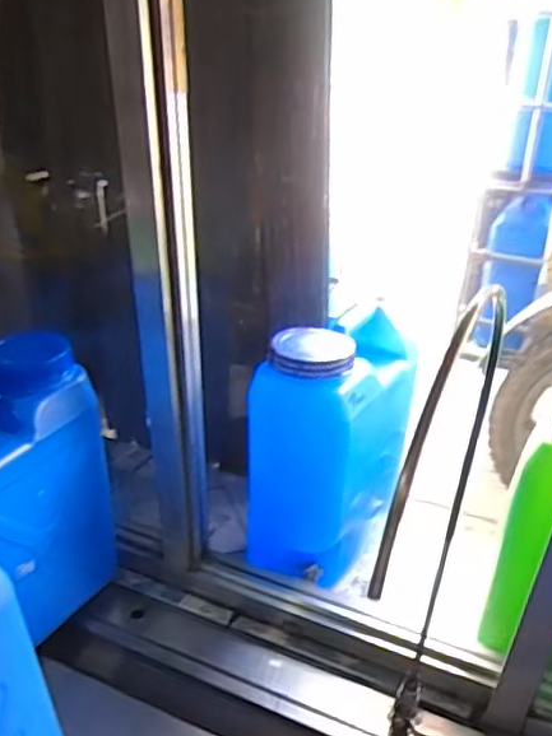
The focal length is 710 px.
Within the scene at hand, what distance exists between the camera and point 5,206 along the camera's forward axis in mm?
1424

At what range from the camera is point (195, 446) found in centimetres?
104.9

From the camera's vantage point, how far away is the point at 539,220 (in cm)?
197.1

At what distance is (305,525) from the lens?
1.10m

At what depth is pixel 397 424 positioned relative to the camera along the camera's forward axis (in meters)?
1.14

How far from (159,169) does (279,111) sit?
37.8 centimetres

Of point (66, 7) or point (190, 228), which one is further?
point (66, 7)

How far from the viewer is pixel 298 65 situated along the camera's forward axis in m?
1.15

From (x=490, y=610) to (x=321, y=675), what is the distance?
0.873 ft

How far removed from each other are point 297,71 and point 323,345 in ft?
1.34

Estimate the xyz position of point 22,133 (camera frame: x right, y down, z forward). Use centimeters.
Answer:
(-46.0, -39.9, 139.1)

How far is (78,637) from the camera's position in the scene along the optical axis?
3.416 feet

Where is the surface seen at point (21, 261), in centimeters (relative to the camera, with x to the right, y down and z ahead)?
(-50.7, -19.2, 146.8)

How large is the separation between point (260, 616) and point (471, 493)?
3.350 feet

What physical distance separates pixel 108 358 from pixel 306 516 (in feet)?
1.98

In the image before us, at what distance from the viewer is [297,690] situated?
0.97 metres

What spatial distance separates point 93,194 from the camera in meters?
1.38

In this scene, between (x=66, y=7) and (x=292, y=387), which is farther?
(x=66, y=7)

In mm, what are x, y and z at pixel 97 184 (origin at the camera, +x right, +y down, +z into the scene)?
(-326, -310, 1380)

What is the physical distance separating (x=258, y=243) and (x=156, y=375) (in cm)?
39.5
